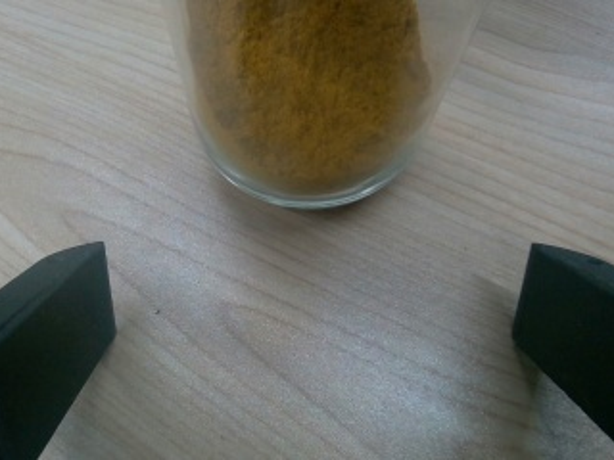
Camera-to-point (x=398, y=294) range? Answer: 10.0 centimetres
Please compare point (x=434, y=347) and point (x=375, y=27) and say which is nearer to the camera. Answer: point (x=375, y=27)
How much is the distance from point (x=400, y=115) to point (x=398, y=294)? Answer: 4.1 centimetres
For this image, determine the depth of point (x=118, y=309). Answer: 9.4 centimetres
Guess how far point (x=242, y=353) is from the lens. Answer: 9.1 centimetres
Let me know the depth of point (x=547, y=405). Answer: 9.1 centimetres
Estimate the distance that separates point (x=242, y=353) and point (x=547, y=405). Answer: 6.5 centimetres
